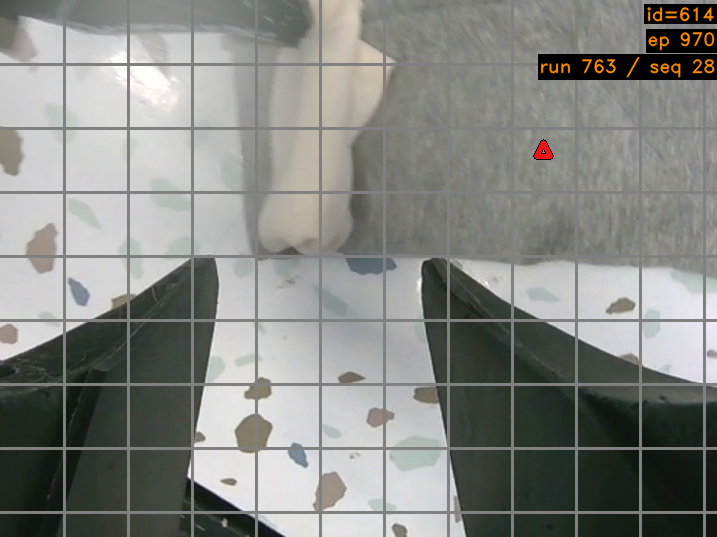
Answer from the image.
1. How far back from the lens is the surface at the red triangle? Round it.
about 20cm
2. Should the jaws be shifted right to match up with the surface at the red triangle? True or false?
true
